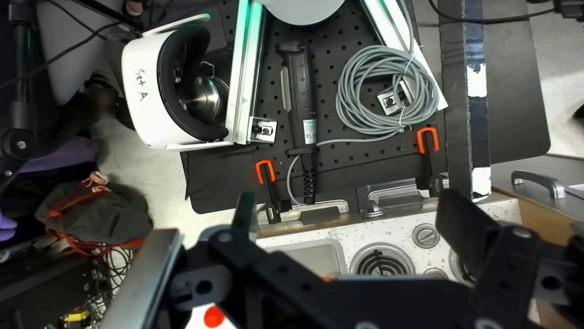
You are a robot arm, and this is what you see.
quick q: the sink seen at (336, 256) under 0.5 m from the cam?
No

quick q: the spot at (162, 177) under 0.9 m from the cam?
No

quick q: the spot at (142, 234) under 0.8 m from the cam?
No

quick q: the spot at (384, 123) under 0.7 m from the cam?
Yes

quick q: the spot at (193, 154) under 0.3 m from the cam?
No

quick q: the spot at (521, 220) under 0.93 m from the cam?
Yes

